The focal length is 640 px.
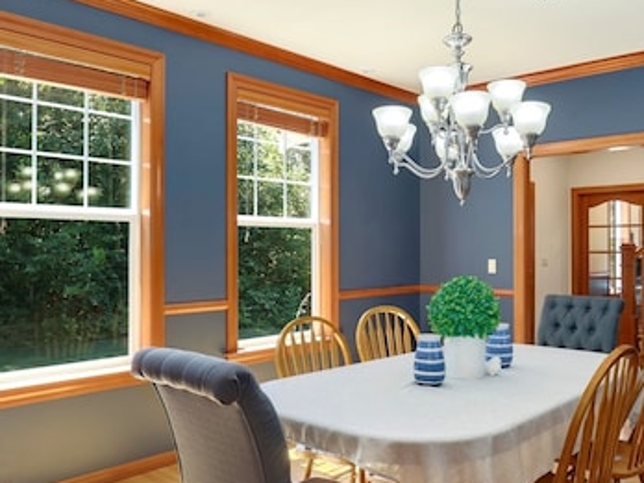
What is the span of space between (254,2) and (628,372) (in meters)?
2.74

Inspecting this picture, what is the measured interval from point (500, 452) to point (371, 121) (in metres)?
3.71

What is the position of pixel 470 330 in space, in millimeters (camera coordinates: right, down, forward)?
(589, 350, 2466)

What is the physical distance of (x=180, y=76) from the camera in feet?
12.9

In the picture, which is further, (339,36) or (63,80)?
(339,36)

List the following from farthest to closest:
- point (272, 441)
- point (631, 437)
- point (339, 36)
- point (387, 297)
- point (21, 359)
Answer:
point (387, 297), point (339, 36), point (21, 359), point (631, 437), point (272, 441)

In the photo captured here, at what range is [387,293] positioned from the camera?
537cm

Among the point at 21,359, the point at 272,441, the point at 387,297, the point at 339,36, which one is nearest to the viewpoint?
the point at 272,441

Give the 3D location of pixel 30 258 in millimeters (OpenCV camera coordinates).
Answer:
(-1494, 86, 3470)

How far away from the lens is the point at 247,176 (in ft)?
14.5

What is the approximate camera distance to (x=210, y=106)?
4.08 meters

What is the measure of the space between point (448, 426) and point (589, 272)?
632cm

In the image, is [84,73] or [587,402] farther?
[84,73]

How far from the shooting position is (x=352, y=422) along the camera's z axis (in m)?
1.98

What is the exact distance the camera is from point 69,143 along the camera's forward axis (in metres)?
3.57

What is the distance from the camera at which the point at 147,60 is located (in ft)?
12.4

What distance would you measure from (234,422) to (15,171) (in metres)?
2.38

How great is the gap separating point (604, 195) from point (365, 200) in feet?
12.3

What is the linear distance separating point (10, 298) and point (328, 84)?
104 inches

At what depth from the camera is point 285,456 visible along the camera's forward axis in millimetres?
1593

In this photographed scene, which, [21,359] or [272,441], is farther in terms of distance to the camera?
[21,359]

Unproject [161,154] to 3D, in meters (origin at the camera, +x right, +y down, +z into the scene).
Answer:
(-0.92, -0.51, 3.82)

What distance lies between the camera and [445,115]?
2.61 metres
